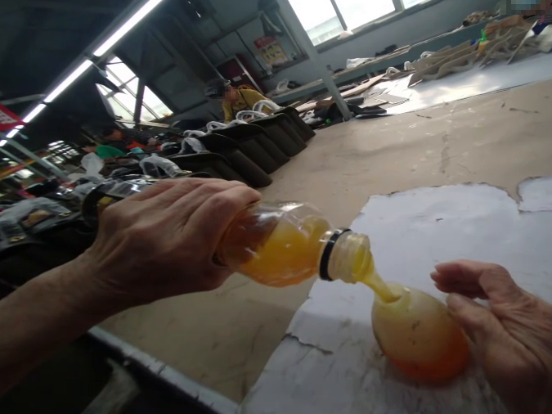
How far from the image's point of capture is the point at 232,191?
0.176 metres

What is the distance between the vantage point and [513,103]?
460 millimetres

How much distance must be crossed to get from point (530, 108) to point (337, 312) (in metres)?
0.627

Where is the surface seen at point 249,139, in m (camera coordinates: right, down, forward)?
(-0.074, -0.260, 0.768)

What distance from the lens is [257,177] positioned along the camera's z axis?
0.731m

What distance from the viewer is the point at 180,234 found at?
16.3 cm

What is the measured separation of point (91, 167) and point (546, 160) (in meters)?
3.435

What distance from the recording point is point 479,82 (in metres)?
0.718

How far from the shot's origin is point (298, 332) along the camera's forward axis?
0.955 ft

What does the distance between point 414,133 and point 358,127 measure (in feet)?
0.851

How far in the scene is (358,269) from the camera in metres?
0.164

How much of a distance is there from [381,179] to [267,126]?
1.531 feet

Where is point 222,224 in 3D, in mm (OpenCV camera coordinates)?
(-29, 13, 169)

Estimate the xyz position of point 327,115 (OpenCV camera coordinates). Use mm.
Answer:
(208, -501, 1010)

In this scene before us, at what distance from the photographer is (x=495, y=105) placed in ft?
1.625

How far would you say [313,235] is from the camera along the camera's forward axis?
0.526 feet
